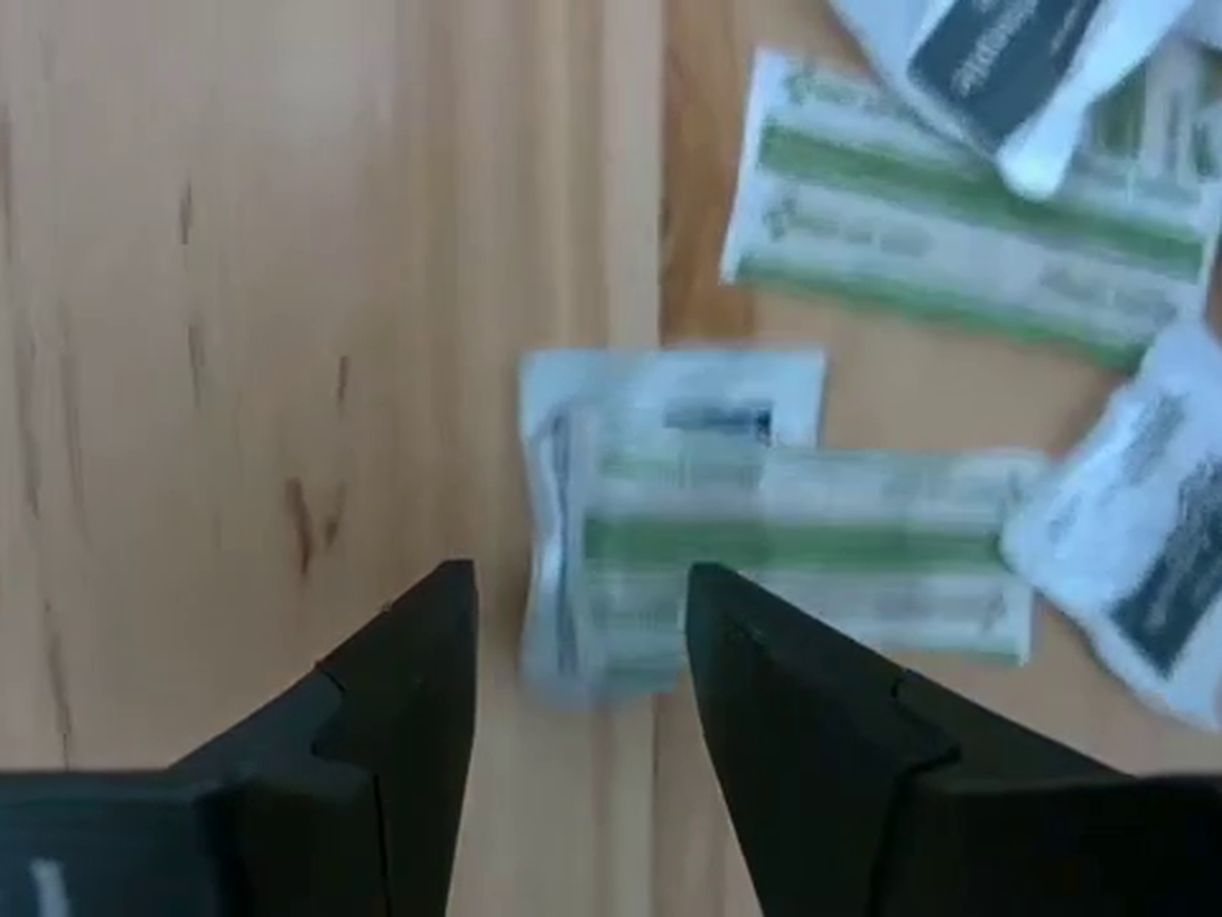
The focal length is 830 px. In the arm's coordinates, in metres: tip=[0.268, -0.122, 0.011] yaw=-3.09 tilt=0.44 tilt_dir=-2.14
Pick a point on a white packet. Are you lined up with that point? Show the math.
White packet: pixel (1167, 538)
Going straight down, the gripper lands at: (578, 602)
Gap right in the picture: about 0.107 m
Gap up in the picture: about 0.006 m
Picture right, in the arm's axes = (cos(yaw), sin(yaw)) = (cos(-3.09), sin(-3.09)) = (-0.999, -0.052)
Picture up, in the arm's axes = (-sin(yaw), cos(yaw)) = (0.052, -0.999)
Move = gap right * picture right + gap up * picture up = 0.107 * (-0.999, -0.052) + 0.006 * (0.052, -0.999) = (-0.107, -0.012) m
Goal = tip + move = (0.268, -0.122) + (-0.107, -0.012) = (0.161, -0.134) m
Length of the move = sqrt((-0.107)^2 + (-0.012)^2) = 0.108 m
Lined up (within 0.02 m)? 0.108 >= 0.02, so no
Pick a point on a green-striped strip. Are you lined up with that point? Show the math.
Green-striped strip: pixel (1144, 243)
Going straight down, the gripper lands at: (578, 602)
Gap right in the picture: about 0.096 m
Gap up in the picture: about 0.056 m
Picture right, in the arm's axes = (cos(yaw), sin(yaw)) = (cos(-3.09), sin(-3.09)) = (-0.999, -0.052)
Picture up, in the arm's axes = (-sin(yaw), cos(yaw)) = (0.052, -0.999)
Move = gap right * picture right + gap up * picture up = 0.096 * (-0.999, -0.052) + 0.056 * (0.052, -0.999) = (-0.093, -0.061) m
Goal = tip + move = (0.268, -0.122) + (-0.093, -0.061) = (0.175, -0.183) m
Length of the move = sqrt((-0.093)^2 + (-0.061)^2) = 0.111 m
Lined up (within 0.02 m)? 0.111 >= 0.02, so no
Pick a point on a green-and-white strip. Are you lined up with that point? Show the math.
Green-and-white strip: pixel (879, 220)
Going straight down, the gripper lands at: (578, 602)
Gap right in the picture: about 0.046 m
Gap up in the picture: about 0.056 m
Picture right, in the arm's axes = (cos(yaw), sin(yaw)) = (cos(-3.09), sin(-3.09)) = (-0.999, -0.052)
Picture up, in the arm's axes = (-sin(yaw), cos(yaw)) = (0.052, -0.999)
Move = gap right * picture right + gap up * picture up = 0.046 * (-0.999, -0.052) + 0.056 * (0.052, -0.999) = (-0.043, -0.058) m
Goal = tip + move = (0.268, -0.122) + (-0.043, -0.058) = (0.225, -0.180) m
Length of the move = sqrt((-0.043)^2 + (-0.058)^2) = 0.072 m
Lined up (within 0.02 m)? 0.072 >= 0.02, so no
